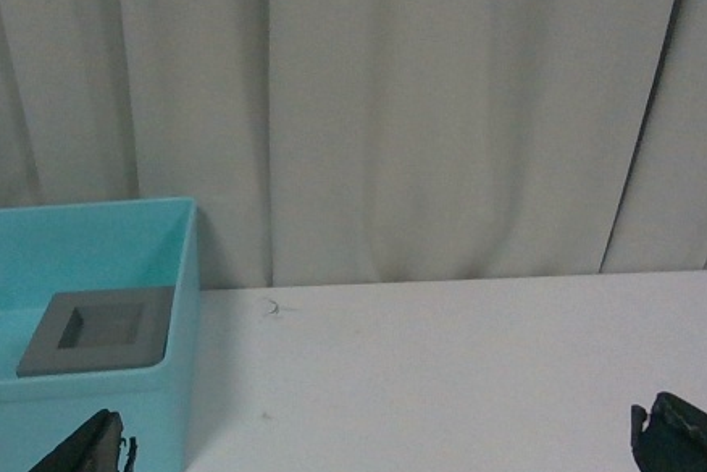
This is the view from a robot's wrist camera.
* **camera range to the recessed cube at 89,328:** 44.9 cm
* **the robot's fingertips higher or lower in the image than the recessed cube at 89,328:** lower
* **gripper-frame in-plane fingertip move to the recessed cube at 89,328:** left: 16.0 cm; down: 19.0 cm
